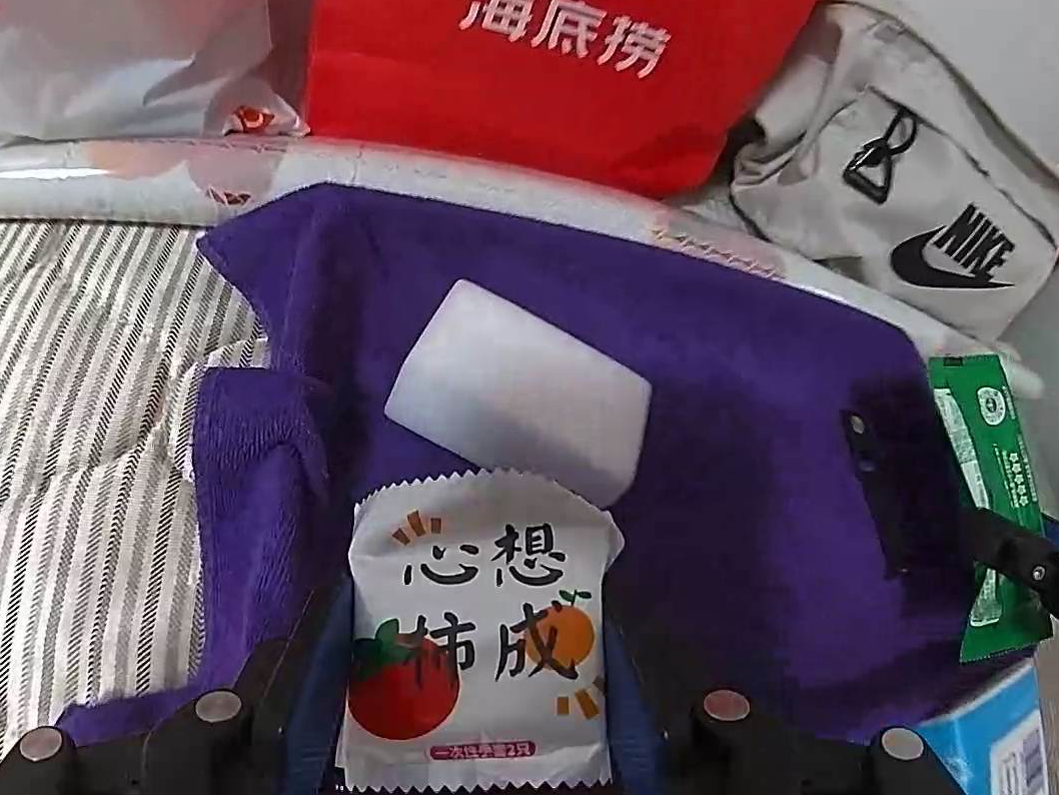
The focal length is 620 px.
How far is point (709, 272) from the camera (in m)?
0.26
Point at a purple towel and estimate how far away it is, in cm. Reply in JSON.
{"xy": [820, 584], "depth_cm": 23.0}
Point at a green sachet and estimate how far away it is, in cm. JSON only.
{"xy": [976, 403], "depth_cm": 18.5}
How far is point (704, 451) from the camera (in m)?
0.25
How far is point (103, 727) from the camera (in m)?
0.12
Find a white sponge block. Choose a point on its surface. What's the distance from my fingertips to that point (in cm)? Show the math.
Where the fingertips would meet: at (467, 591), depth ~ 13.1 cm
White sponge block: at (503, 389), depth ~ 19.3 cm
Forward = object depth - fingertip depth = 19.3 - 13.1 = 6.2 cm
Right of the fingertips ~ 1.1 cm
Down from the fingertips ~ -4.8 cm
Total distance = sqrt(forward**2 + right**2 + down**2) = sqrt(6.2**2 + 1.1**2 + (-4.8)**2) = 7.9 cm
